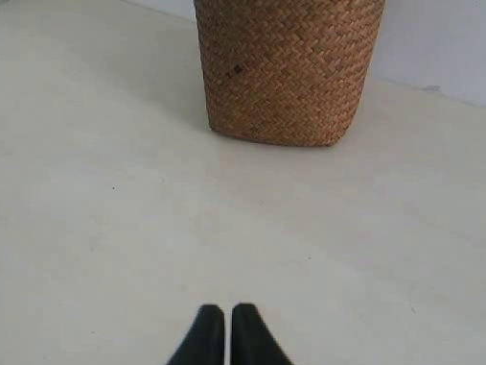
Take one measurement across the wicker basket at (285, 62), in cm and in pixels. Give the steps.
Actual size ~ 18.5 cm
Edge pixels: (203, 73), (365, 73)
Size in the image = 365 - 203 = 162 px
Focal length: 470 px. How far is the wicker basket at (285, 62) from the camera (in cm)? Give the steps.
Distance from the camera = focal length * actual size / size in the image = 470 * 18.5 / 162 = 53.7 cm
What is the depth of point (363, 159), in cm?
56.1
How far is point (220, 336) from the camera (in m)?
0.099
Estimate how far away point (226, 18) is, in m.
0.483
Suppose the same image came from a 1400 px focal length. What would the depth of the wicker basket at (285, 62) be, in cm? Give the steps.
Distance from the camera = focal length * actual size / size in the image = 1400 * 18.5 / 162 = 159.9 cm
